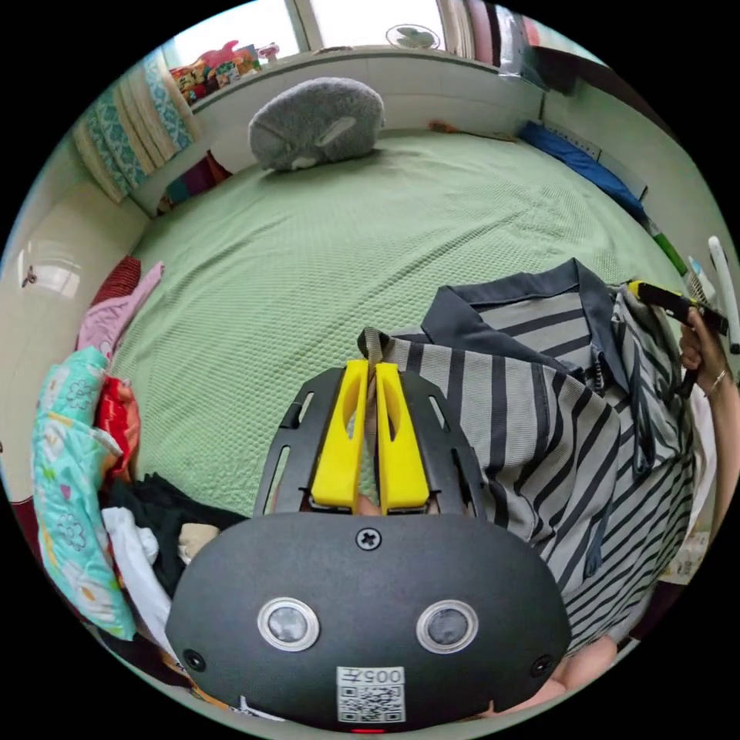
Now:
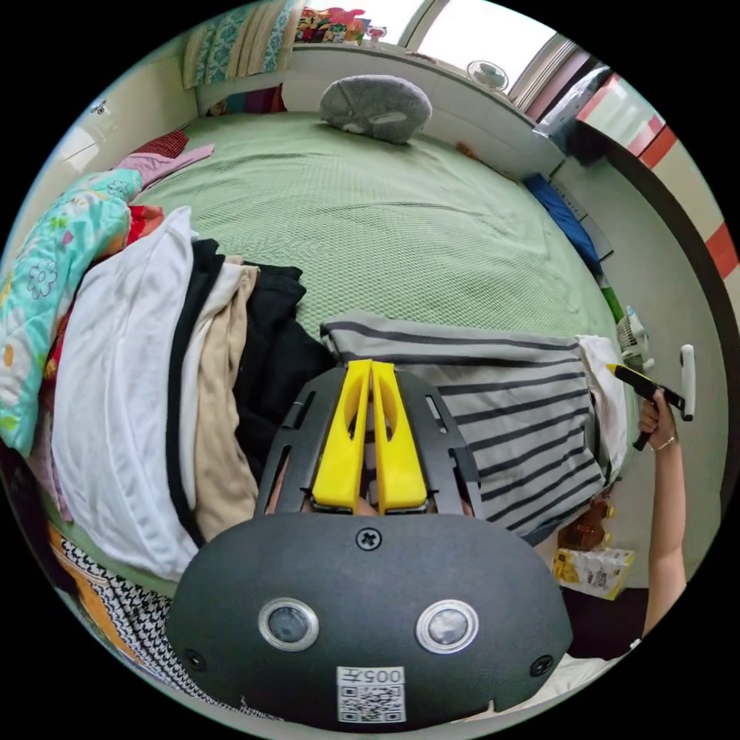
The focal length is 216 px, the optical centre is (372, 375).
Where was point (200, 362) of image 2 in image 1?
out of view
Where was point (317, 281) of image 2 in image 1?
hidden
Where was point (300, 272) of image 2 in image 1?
hidden
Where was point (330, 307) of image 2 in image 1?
hidden
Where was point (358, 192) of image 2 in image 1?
[331, 283]
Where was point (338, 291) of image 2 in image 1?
hidden
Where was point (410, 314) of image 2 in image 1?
hidden
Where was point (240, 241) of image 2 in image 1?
[209, 459]
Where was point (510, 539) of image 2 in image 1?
on the gripper
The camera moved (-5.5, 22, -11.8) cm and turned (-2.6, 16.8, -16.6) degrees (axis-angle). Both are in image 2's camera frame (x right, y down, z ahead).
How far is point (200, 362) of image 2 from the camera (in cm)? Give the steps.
In image 1: out of view, so can't triangulate
Estimated depth: about 13.1 cm
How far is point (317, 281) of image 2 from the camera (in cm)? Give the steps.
In image 1: hidden, so can't triangulate
Estimated depth: about 25.3 cm
